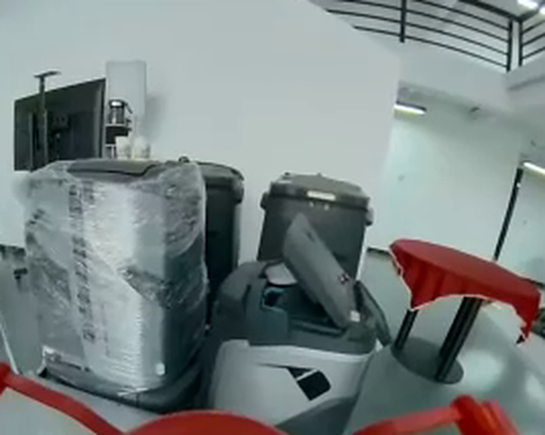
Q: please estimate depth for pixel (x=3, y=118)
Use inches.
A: It's roughly 105.0 inches from the lens.
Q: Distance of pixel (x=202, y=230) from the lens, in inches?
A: 48.8 inches, roughly.
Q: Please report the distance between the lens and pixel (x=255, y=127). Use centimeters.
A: I'd estimate 241.9 centimeters.
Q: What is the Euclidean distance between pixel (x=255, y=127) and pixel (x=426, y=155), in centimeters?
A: I get 348.9 centimeters.
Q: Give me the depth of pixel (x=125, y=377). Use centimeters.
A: The depth is 94.9 centimeters.
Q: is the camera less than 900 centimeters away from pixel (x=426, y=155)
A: yes
